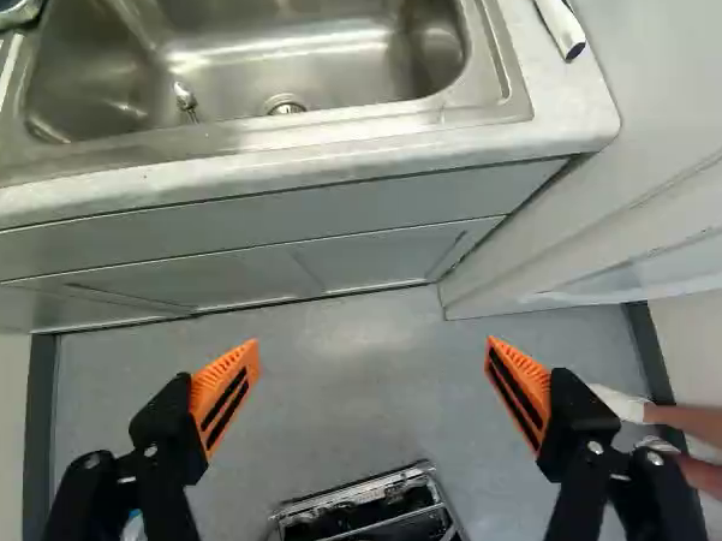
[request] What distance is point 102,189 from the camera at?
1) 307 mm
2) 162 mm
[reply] 1
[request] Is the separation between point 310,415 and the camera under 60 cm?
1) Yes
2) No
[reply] 2
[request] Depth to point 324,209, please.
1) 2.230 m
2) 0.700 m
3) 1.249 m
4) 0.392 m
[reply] 4
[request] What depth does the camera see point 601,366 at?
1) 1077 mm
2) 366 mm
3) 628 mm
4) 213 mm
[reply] 1
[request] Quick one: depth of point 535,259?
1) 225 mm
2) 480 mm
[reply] 2
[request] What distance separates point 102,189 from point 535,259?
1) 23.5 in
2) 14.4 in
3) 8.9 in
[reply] 1
